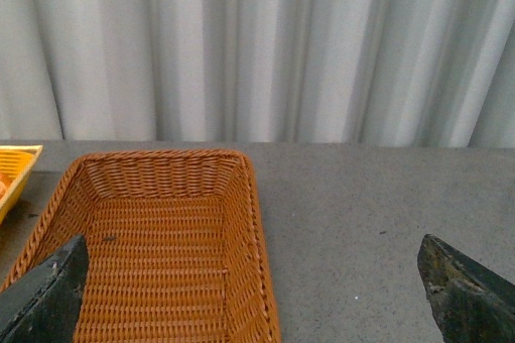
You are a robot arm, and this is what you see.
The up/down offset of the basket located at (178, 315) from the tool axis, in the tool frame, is 26.5 cm down.
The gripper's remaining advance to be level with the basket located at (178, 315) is 18.6 cm.
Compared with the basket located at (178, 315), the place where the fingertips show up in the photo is higher.
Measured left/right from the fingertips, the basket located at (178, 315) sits 4.1 cm left.
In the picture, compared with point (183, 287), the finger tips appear higher.
